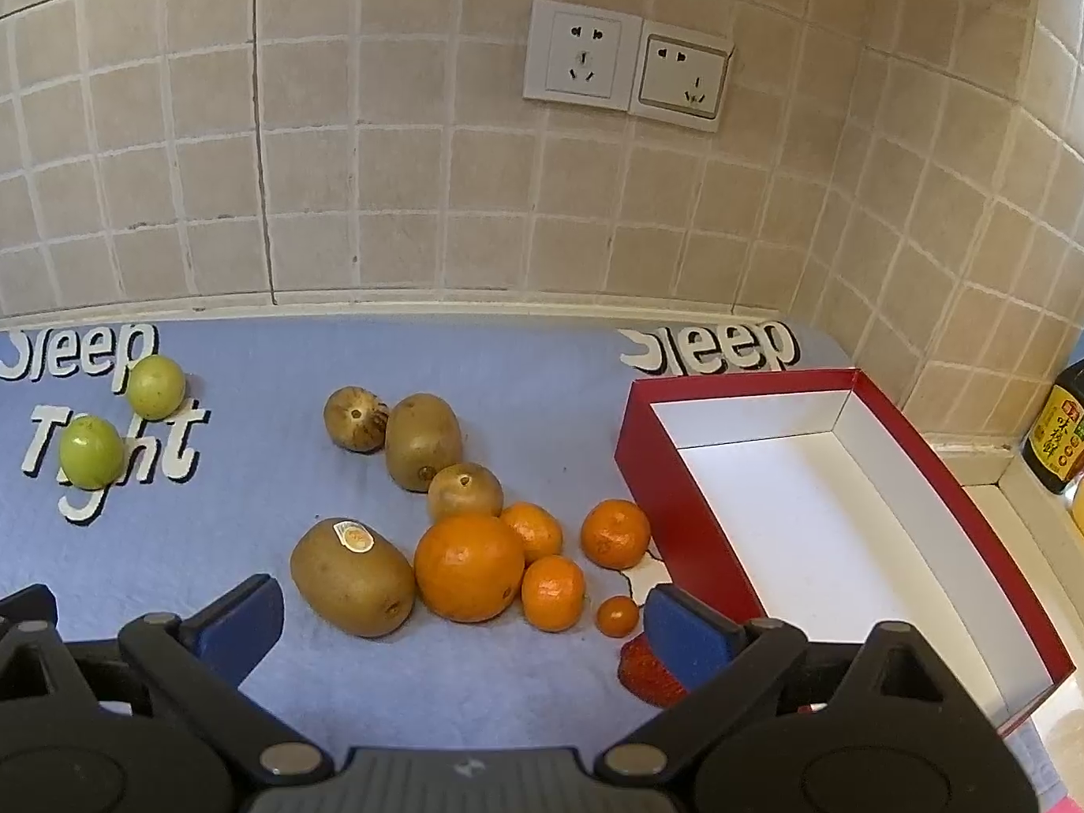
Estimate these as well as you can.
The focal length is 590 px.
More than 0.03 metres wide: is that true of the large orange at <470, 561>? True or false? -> true
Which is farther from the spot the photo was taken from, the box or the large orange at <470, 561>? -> the box
